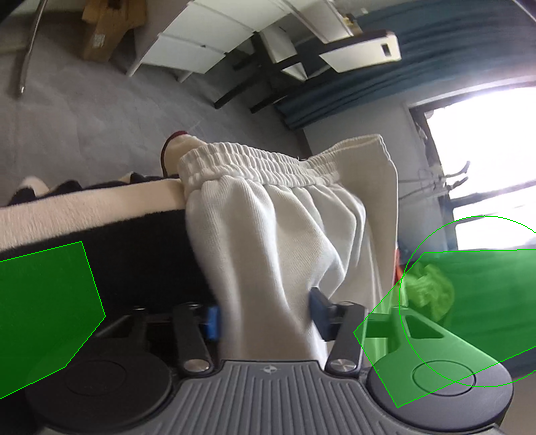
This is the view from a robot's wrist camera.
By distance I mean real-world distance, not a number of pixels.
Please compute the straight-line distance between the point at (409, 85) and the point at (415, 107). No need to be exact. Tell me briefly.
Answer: Estimated: 0.2 m.
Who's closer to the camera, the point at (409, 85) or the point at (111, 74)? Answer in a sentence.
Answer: The point at (111, 74) is the nearer one.
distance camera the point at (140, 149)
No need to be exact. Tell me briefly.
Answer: Maybe 0.8 m.
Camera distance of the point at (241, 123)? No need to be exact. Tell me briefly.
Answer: Around 1.3 m.
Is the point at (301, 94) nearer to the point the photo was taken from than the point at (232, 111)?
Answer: No.
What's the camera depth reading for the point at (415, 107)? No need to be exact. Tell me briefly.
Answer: Estimated at 1.3 m.
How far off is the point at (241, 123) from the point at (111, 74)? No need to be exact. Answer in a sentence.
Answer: That's roughly 0.8 m.
